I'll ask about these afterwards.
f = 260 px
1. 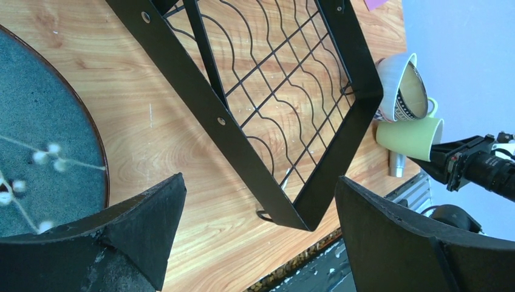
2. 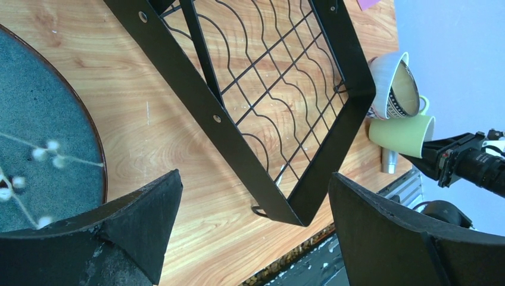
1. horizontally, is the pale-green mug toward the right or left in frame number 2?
Right.
